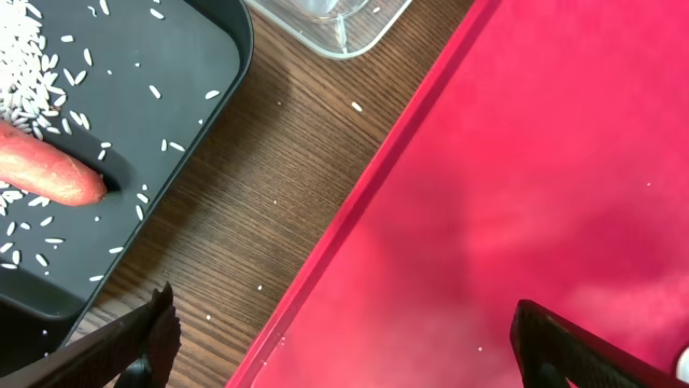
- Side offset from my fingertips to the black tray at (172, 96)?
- 8.1 cm to the left
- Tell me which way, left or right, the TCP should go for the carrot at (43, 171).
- Left
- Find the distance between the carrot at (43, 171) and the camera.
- 14.3 cm
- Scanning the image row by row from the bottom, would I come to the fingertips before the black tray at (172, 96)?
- Yes
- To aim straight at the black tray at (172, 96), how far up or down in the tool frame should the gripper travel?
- 4.2 cm up
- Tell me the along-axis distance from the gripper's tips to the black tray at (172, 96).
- 9.7 cm
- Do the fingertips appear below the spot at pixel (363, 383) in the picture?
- No
